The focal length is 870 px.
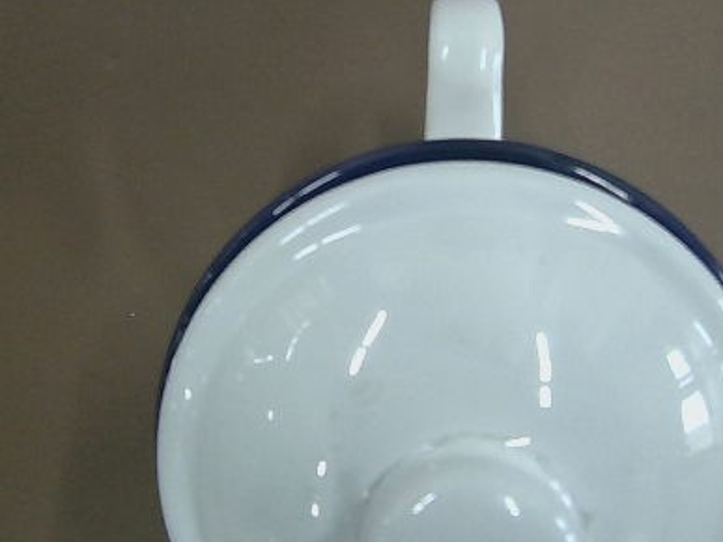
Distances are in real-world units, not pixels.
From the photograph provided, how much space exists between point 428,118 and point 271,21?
0.291 feet

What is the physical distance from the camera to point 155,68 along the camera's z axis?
24.3cm

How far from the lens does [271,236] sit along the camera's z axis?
0.135 meters

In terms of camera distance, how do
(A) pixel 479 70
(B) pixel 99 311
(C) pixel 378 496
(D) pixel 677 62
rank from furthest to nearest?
1. (B) pixel 99 311
2. (D) pixel 677 62
3. (A) pixel 479 70
4. (C) pixel 378 496

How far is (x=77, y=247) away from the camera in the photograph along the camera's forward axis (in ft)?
0.833

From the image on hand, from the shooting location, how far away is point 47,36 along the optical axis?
24.3cm

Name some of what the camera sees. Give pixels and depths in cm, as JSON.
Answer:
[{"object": "round white domed lid", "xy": [473, 408], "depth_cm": 12.7}]

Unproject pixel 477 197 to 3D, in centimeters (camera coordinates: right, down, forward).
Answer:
(1.7, -1.1, 13.0)

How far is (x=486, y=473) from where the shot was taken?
4.78 inches

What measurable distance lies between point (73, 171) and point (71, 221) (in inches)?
0.58

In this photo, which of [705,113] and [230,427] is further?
[705,113]

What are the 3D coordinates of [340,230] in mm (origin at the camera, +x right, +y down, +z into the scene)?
(-3, -6, 132)

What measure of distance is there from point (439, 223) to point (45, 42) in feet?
0.532

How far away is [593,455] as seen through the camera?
0.128m

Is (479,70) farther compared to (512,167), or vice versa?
(479,70)

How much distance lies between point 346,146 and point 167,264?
0.063m

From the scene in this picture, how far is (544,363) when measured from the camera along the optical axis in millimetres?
127

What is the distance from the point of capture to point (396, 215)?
0.131 meters
